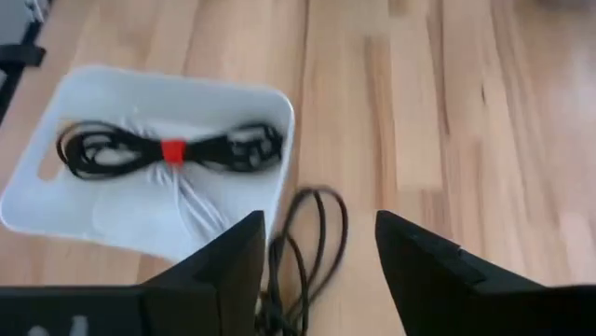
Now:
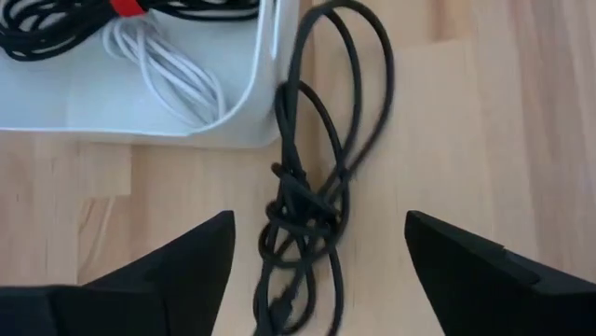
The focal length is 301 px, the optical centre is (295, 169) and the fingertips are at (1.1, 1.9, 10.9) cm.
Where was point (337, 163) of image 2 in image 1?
[302, 293]
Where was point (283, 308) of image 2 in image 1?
out of view
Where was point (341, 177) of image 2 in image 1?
[303, 305]
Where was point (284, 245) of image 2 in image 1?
out of view
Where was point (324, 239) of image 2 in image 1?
out of view
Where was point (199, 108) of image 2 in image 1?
[207, 233]
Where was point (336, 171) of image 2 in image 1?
[301, 299]
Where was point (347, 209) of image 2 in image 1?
[306, 328]
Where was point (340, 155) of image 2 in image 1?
[305, 287]
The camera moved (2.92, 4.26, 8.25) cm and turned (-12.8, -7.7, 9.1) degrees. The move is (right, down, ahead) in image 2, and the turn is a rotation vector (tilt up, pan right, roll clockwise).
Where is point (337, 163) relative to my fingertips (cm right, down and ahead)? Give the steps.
Match in image 1: (302, 293)
Lens distortion: small
Without the rotation = (302, 293) rotated by (12.8, 7.7, -9.1) degrees = (355, 216)
Parallax in y = 216 - 163 = 53 px
Pixels from centre = 216 - 169 = 47 px
Depth = (focal length * move down - pixels from centre * move ahead) / parallax = (301 * 4.26 - 47 * 8.25) / 53 = (1282.26 - 387.75) / 53 = 894.51 / 53 = 16.9 cm
Right of the camera = (x - centre x) * depth / focal length = (337 - 295) * 16.9 / 301 = 2.4 cm
Down from the camera = (y - centre y) * depth / focal length = (163 - 169) * 16.9 / 301 = -0.3 cm
Offset = (right, down, depth) - fingertips = (2.4, -0.3, 16.9) - (1.1, 1.9, 10.9) = (1.3, -2.2, 6.0) cm
Between the fingers? no
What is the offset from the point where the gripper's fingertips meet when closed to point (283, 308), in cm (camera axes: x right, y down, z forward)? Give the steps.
Match in image 1: out of view, so can't triangulate
Depth: about 16.6 cm
Right of the camera = (x - centre x) * depth / focal length = (283 - 295) * 16.6 / 301 = -0.7 cm
Down from the camera = (y - centre y) * depth / focal length = (308 - 169) * 16.6 / 301 = 7.7 cm
Offset = (right, down, depth) - fingertips = (-0.7, 7.7, 16.6) - (1.1, 1.9, 10.9) = (-1.8, 5.8, 5.7) cm
Between the fingers? no
